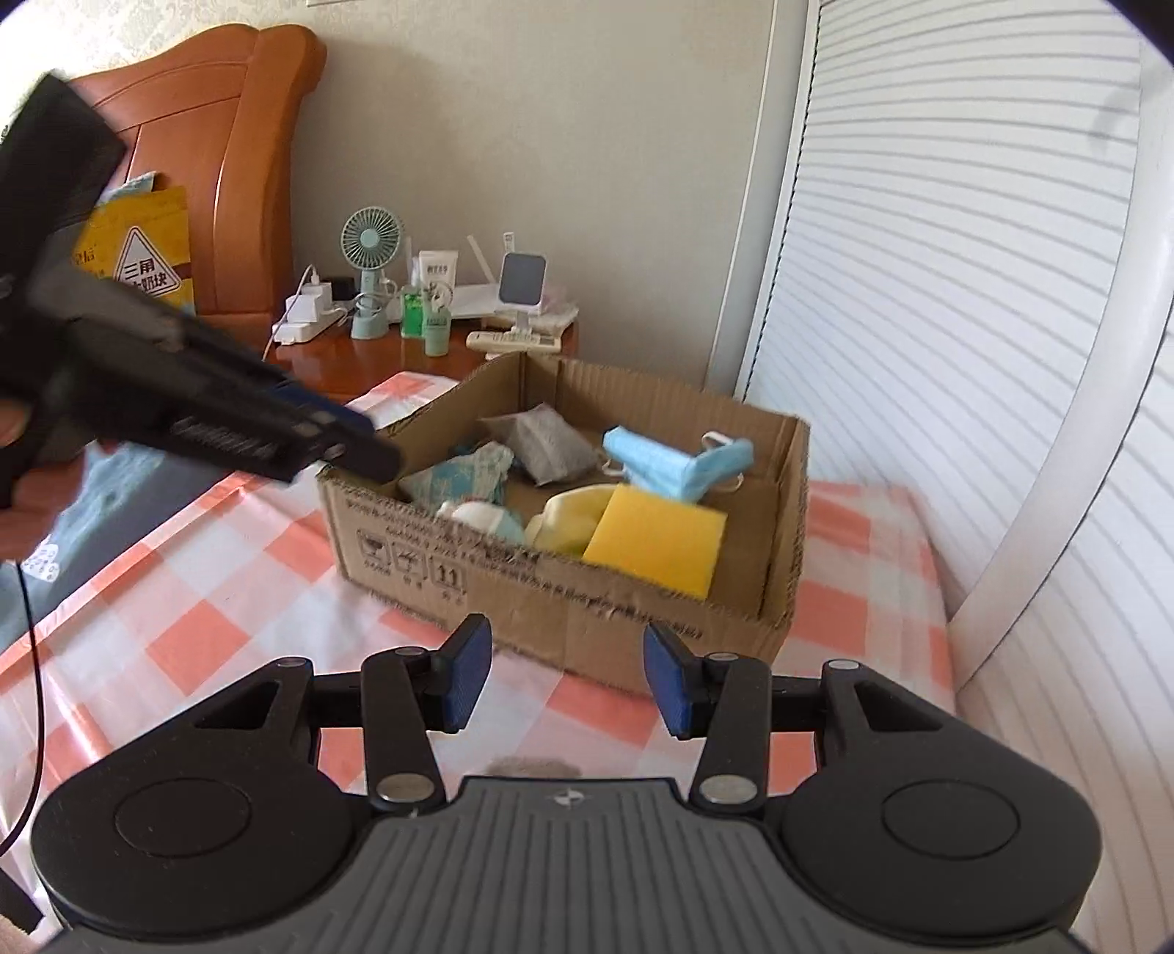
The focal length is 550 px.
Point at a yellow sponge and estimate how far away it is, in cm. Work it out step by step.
Position in the image: (654, 538)
Opposite edges: (600, 520), (717, 557)
Size in pixels = √((717 - 600)² + (557 - 520)²) = 123 px
Actual size ≈ 6.9 cm
Depth = focal length · actual size / size in pixels = 550 · 6.9 / 123 = 30.9 cm
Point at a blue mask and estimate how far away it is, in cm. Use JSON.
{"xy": [658, 468], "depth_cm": 34.8}
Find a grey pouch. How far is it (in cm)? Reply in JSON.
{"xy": [552, 452], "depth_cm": 38.8}
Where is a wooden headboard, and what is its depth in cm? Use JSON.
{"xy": [205, 114], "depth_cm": 60.9}
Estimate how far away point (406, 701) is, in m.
0.079
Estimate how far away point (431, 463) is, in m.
0.384
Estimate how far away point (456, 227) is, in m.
0.899
